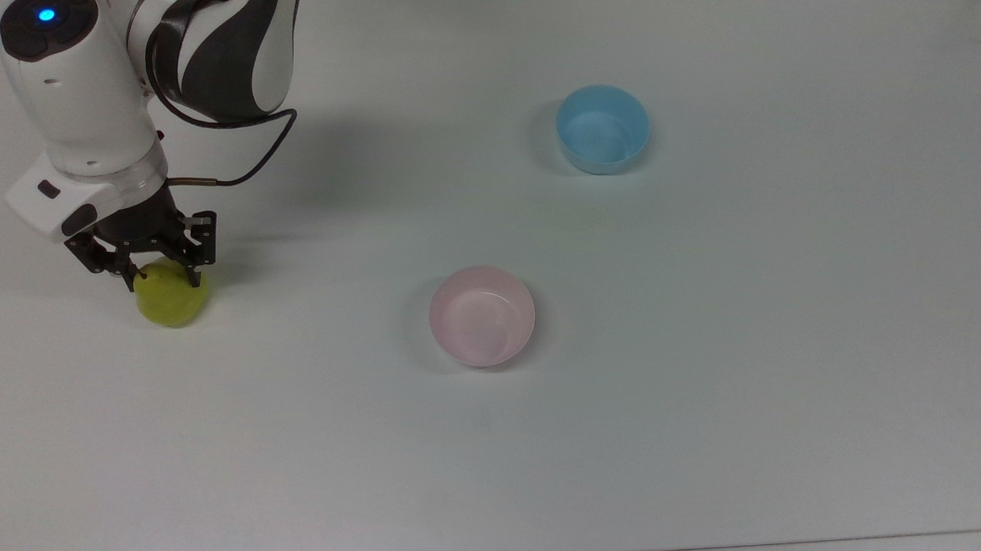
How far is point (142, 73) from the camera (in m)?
0.629
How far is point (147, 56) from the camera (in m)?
0.616
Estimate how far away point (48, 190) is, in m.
0.631
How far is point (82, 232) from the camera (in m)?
0.738
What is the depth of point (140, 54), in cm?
61.7
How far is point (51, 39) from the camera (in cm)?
53.8
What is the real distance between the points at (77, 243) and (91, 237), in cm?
1.4
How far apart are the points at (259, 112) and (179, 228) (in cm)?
18.4
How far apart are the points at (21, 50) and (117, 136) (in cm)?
9.4
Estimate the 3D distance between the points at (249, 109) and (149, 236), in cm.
18.2
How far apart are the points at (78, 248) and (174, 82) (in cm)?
23.7
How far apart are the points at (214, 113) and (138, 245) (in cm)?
21.3
